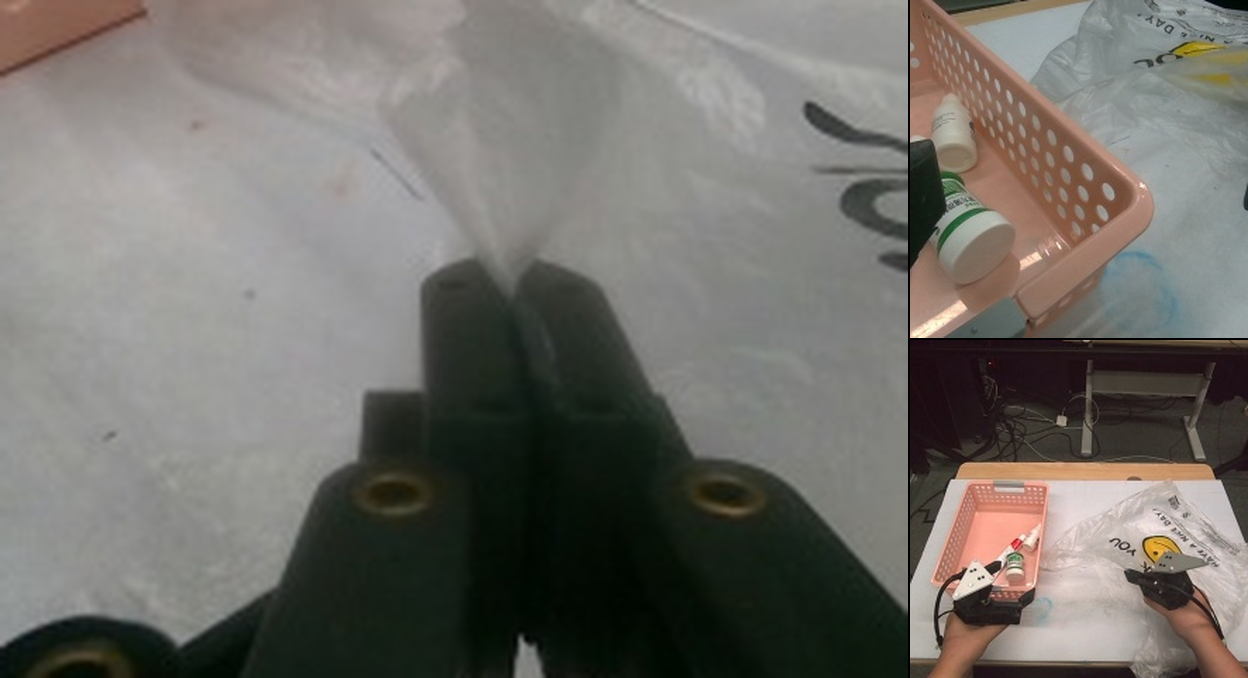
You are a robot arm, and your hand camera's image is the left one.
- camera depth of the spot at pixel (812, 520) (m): 0.070
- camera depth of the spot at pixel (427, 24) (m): 0.191
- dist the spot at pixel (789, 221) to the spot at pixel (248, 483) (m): 0.119
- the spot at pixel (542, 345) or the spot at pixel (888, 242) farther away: spot at pixel (888, 242)
